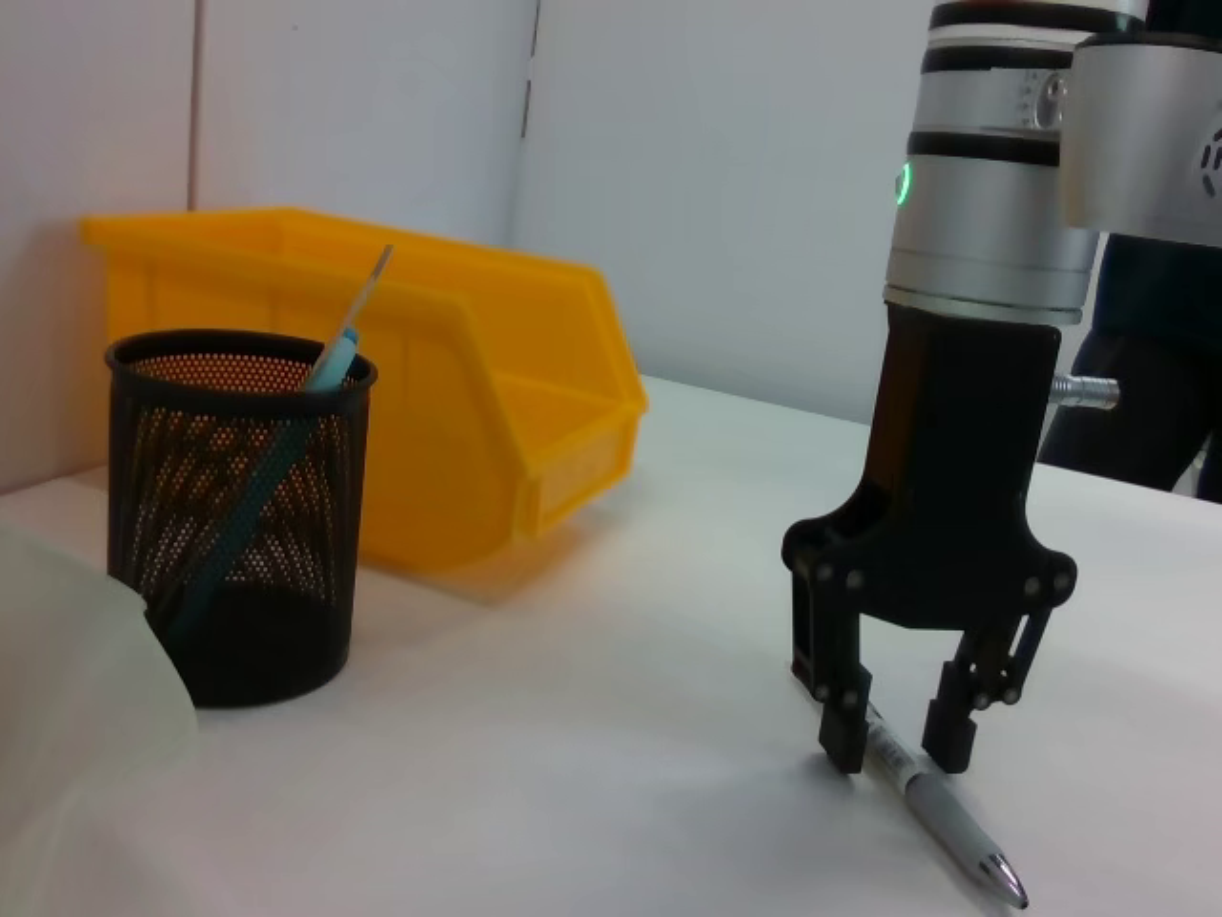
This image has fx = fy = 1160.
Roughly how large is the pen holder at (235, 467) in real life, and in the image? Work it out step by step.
Physical size ≈ 13.0 cm
Edge pixels: (241, 333), (241, 705)
Apparent size = 705 − 333 = 372 px
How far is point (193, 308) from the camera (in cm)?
48.7
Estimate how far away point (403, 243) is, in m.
0.585
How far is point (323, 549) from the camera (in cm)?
37.5
